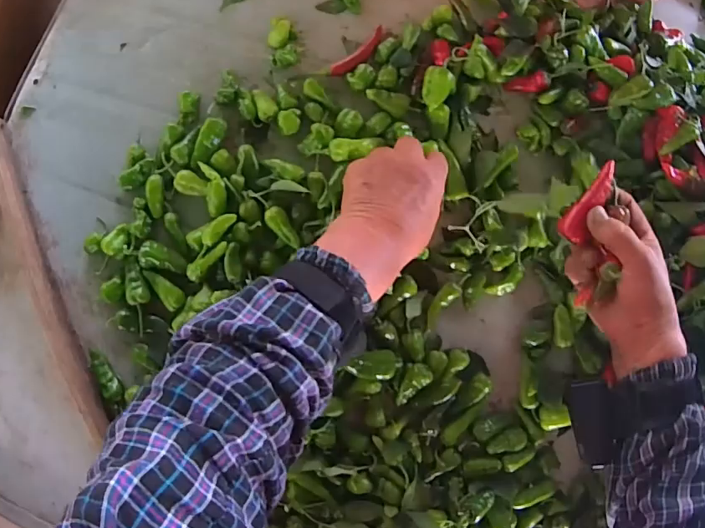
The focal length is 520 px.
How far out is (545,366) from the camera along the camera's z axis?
478 mm

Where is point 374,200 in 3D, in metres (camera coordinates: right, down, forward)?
(0.016, -0.047, 0.379)

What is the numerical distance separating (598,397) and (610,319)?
0.065 meters

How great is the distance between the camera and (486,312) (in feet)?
1.592

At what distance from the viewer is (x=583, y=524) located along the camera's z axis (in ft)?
1.582

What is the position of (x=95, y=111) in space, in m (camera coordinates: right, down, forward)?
(-0.263, -0.154, 0.462)

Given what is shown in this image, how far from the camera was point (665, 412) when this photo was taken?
31.6 cm

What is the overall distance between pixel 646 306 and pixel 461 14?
33.7cm

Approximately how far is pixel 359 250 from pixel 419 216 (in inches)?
2.19

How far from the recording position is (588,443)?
0.347 metres

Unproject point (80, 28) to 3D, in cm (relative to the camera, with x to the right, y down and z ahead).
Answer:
(-29.9, -25.6, 46.3)

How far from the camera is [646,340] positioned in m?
0.335

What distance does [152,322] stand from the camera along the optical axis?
0.449 metres

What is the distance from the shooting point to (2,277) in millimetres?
453

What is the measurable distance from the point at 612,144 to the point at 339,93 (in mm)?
288

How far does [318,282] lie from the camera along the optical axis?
0.323m

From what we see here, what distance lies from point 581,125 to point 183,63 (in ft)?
1.360
